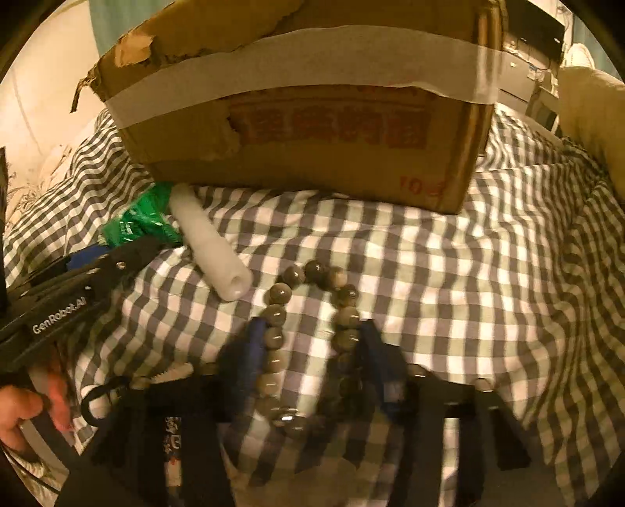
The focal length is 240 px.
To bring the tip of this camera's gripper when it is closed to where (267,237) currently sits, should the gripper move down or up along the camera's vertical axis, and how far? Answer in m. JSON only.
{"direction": "up", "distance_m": 0.052}

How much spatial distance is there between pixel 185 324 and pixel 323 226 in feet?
0.33

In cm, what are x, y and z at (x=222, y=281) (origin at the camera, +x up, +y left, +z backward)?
(-1.0, 4.8, -12.3)

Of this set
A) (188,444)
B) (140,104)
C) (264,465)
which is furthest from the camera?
(140,104)

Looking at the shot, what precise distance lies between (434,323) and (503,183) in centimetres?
14.4

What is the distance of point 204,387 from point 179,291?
8.1 cm

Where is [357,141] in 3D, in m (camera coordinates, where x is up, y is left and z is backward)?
(0.064, -0.024, -0.115)

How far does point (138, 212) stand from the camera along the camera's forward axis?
5.23 inches

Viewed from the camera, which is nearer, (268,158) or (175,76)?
(175,76)

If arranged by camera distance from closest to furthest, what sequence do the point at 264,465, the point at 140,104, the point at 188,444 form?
the point at 188,444 → the point at 264,465 → the point at 140,104

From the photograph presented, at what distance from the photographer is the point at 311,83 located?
3.45 inches

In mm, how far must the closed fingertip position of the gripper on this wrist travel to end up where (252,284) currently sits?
42

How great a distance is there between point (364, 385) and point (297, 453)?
4.6 cm

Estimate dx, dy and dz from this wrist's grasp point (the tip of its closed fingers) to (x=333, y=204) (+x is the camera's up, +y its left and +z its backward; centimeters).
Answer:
(7.4, -1.3, -2.2)

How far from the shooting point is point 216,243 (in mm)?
135

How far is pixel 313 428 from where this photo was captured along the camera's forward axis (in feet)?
0.31

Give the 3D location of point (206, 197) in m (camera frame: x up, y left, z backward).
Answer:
(0.052, 0.084, -0.174)

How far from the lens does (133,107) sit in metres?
0.10

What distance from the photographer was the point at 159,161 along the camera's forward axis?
154 mm

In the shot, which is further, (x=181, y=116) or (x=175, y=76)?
(x=181, y=116)

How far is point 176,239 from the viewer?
5.91 inches

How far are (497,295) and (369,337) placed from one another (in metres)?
0.09

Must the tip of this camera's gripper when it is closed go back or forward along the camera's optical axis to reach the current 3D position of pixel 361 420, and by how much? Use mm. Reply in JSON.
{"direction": "back", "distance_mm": 36}

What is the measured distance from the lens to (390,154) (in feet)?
0.38

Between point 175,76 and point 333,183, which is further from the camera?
point 333,183

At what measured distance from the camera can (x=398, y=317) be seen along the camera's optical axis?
0.387 ft
